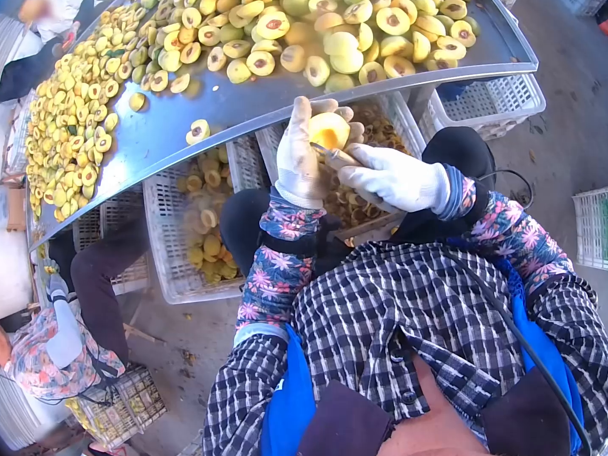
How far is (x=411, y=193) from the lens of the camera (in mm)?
256

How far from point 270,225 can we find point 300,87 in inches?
11.90

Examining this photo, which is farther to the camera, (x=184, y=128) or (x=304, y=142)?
(x=184, y=128)

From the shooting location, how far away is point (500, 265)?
252mm

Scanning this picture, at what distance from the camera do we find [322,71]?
1.313ft

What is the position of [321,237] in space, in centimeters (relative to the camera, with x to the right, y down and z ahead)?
(2.5, 1.3, 37.2)

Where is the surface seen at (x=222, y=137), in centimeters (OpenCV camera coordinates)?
(-15.6, -16.7, 45.7)

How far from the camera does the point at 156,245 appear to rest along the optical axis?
2.334ft

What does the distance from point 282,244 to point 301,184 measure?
8.3 centimetres

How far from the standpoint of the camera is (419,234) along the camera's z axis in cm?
45.4

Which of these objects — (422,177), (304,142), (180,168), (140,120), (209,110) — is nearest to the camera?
(422,177)

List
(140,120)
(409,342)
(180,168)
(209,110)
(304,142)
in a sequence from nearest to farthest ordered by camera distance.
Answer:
1. (409,342)
2. (304,142)
3. (209,110)
4. (140,120)
5. (180,168)

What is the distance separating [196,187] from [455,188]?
2.706 feet

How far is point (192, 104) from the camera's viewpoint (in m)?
0.528

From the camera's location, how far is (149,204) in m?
0.718

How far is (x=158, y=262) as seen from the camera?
27.82 inches

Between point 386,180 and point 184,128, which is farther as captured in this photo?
point 184,128

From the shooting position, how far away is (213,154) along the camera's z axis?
0.847 metres

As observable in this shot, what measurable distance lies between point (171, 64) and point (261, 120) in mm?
363

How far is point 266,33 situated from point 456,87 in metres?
0.591

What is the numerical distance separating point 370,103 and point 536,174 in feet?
2.089

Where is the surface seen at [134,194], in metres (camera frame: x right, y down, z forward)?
(-0.785, -0.135, 1.011)

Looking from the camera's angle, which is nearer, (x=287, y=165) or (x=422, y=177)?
(x=422, y=177)
